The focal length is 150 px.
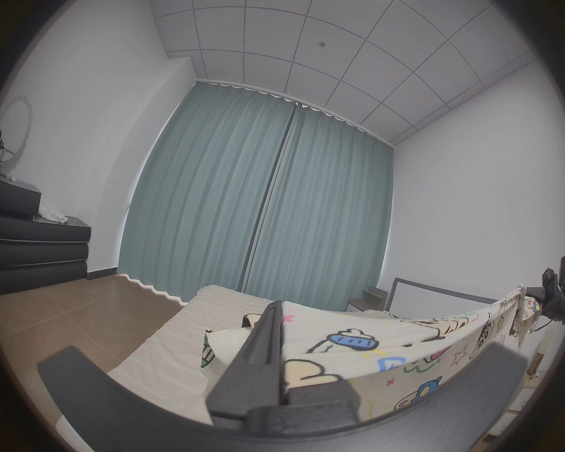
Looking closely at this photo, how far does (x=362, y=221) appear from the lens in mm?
1803

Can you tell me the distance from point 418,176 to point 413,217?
0.551 meters

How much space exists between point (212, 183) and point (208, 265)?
2.874ft

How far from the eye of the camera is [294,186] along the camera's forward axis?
1675 millimetres

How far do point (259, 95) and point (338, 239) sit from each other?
7.239ft

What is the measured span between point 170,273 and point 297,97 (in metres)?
2.753

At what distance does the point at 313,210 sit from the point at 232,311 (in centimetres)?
128.2

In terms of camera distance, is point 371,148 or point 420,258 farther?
point 371,148

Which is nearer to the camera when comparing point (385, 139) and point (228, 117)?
point (228, 117)

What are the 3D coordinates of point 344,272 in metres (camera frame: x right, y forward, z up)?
(0.750, 1.711, -0.552)

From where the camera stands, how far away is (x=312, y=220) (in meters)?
1.682

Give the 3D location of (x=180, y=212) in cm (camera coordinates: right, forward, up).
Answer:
(-109.1, 145.5, 15.1)

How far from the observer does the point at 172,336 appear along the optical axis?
1.587 feet

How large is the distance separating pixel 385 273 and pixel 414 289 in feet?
1.675

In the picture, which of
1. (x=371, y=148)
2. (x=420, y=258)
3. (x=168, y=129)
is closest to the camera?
(x=420, y=258)

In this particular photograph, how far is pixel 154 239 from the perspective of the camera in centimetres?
138.2

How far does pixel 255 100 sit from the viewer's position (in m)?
1.701

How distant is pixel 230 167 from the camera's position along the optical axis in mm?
1573

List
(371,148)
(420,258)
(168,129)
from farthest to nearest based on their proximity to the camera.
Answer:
(371,148), (168,129), (420,258)

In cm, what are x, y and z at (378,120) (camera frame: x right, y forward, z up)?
(137.2, 167.0, 150.8)

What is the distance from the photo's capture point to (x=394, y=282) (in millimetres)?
1505

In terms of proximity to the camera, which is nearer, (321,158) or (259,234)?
(259,234)

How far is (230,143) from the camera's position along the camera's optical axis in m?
1.592
